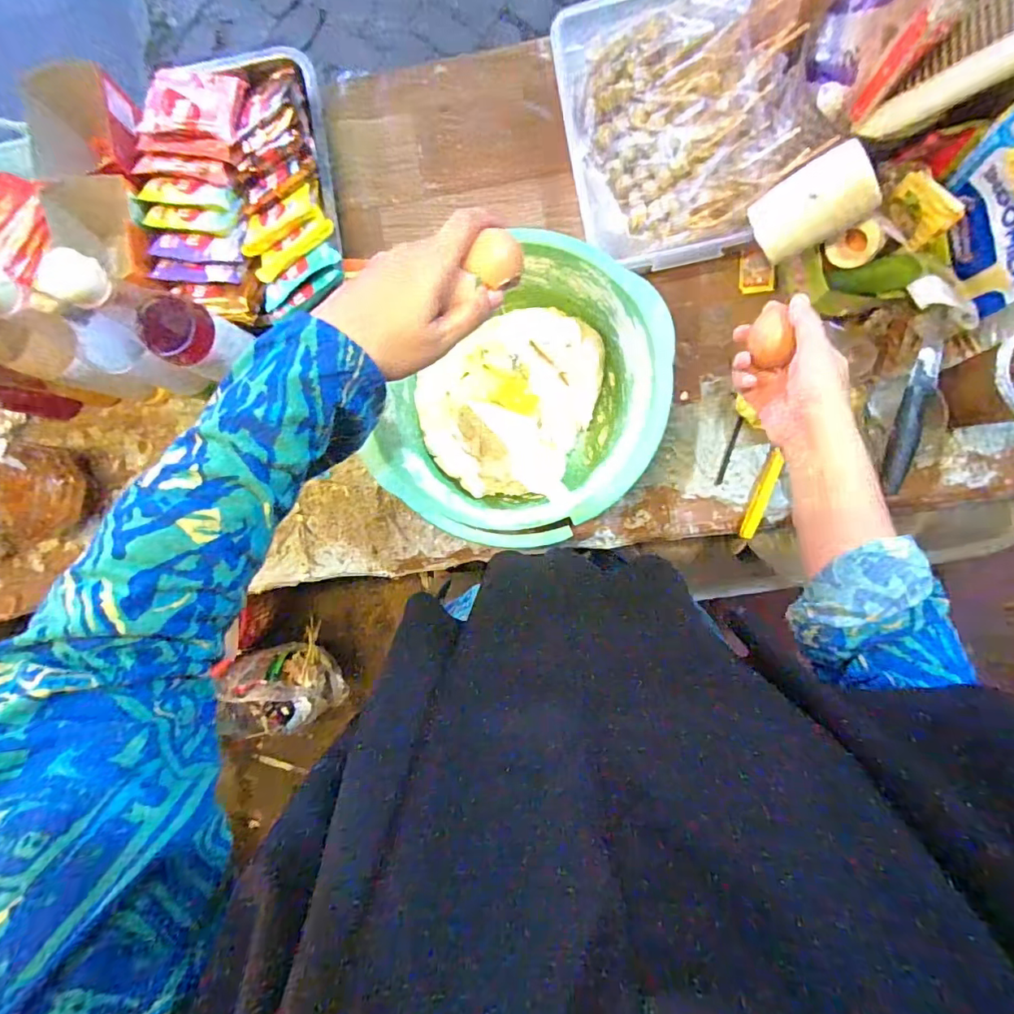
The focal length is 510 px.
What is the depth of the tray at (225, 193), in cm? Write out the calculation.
Edge pixels: (248, 59), (248, 331)
Physical size across the view ≈ 30.3 cm
Size in pixels = 331 - 59 = 272 px
Distance = focal length · physical size / size in pixels = 510 · 30.3 / 272 = 56.8 cm
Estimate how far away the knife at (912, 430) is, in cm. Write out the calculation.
Edge pixels: (934, 344), (886, 496)
Physical size across the view ≈ 14.6 cm
Size in pixels = √((934 - 886)² + (496 - 344)²) = 159 px
Distance = focal length · physical size / size in pixels = 510 · 14.6 / 159 = 46.8 cm
